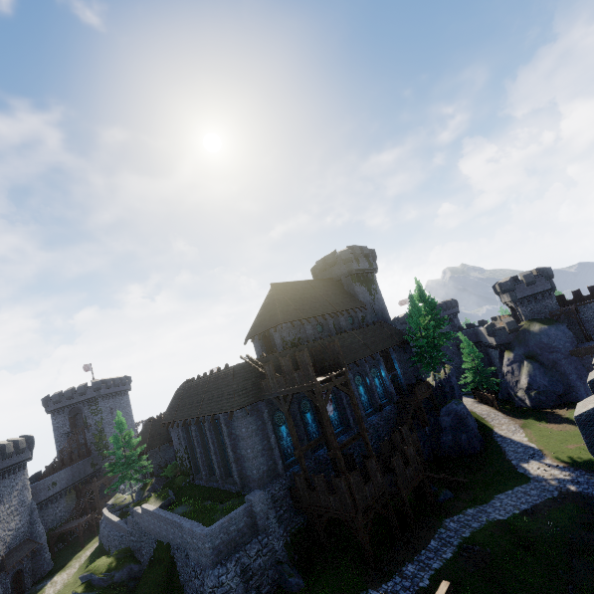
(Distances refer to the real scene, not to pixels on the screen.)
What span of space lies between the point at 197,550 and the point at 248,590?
12.7 ft

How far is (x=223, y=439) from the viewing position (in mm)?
25484

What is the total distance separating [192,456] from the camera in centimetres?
3048

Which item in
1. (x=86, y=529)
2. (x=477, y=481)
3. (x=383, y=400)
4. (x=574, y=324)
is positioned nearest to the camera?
(x=477, y=481)

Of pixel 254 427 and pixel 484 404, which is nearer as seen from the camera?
pixel 254 427

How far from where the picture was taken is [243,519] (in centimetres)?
2088

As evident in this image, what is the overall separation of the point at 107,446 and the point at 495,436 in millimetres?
64964

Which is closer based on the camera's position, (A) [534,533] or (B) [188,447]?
(A) [534,533]

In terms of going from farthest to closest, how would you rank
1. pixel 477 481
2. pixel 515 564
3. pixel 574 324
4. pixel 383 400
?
1. pixel 574 324
2. pixel 383 400
3. pixel 477 481
4. pixel 515 564

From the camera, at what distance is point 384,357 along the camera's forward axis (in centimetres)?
3785

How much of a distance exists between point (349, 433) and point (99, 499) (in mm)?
48500

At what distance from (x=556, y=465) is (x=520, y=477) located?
3.39 metres

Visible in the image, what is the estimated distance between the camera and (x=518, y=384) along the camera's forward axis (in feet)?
147

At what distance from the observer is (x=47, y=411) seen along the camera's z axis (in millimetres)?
62422

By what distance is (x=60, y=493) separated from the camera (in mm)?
50080

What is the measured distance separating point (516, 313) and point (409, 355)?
78.5 ft

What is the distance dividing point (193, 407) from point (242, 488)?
8.79 metres

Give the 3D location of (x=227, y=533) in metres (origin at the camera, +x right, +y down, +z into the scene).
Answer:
(-4.32, 14.82, 20.02)

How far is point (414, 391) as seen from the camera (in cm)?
3387

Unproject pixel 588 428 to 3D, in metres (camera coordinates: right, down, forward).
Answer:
(9.45, 4.29, 10.10)

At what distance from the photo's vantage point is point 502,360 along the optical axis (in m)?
49.6

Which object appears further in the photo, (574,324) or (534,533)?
(574,324)

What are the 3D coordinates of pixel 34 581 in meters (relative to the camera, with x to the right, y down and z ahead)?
(-31.99, 34.84, 39.80)
